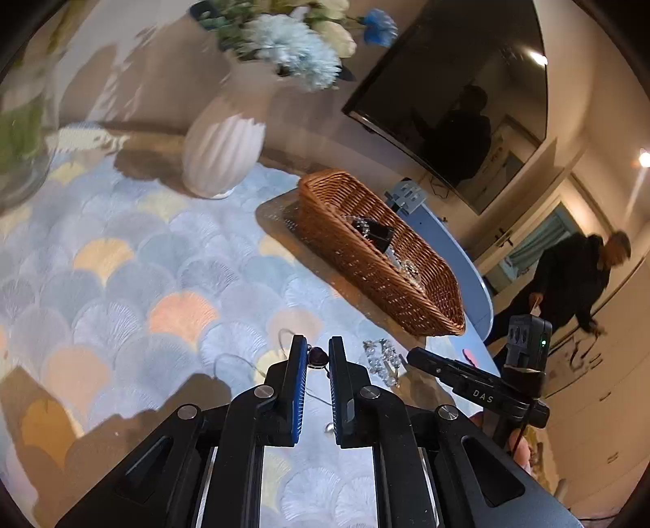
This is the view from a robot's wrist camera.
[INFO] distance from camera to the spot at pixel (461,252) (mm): 527
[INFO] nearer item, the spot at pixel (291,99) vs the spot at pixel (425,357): spot at pixel (425,357)
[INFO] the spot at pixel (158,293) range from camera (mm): 174
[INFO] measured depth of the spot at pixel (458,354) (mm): 386
